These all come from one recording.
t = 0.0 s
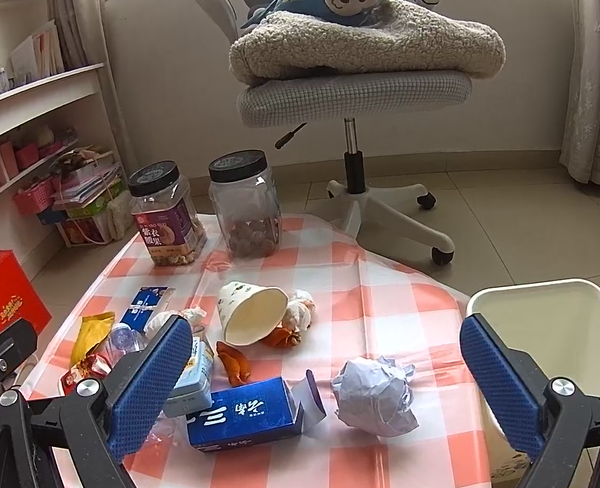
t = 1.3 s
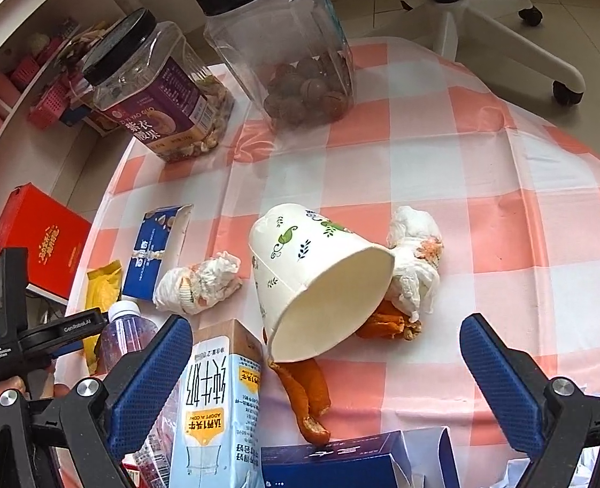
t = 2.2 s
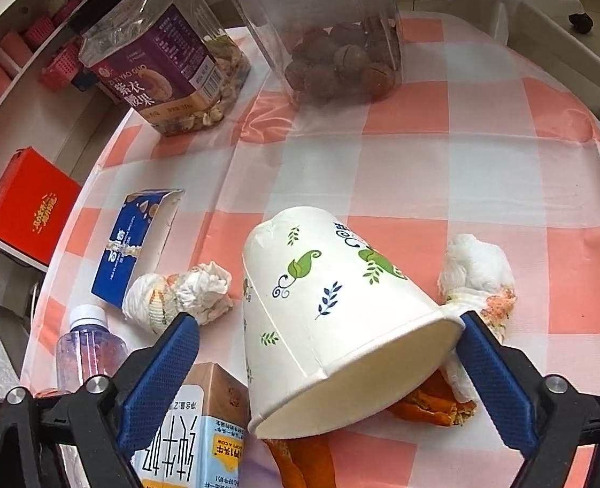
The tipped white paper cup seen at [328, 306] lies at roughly 10 cm from the camera.
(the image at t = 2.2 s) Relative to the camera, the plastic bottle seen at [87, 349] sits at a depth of 17 cm.
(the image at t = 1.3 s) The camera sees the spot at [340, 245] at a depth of 16 cm.
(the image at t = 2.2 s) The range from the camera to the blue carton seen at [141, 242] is 23 cm.
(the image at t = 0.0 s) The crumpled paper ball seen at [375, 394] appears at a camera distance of 24 cm.
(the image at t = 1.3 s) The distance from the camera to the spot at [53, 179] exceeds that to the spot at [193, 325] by 83 cm.
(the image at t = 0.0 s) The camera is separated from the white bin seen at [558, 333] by 38 cm.
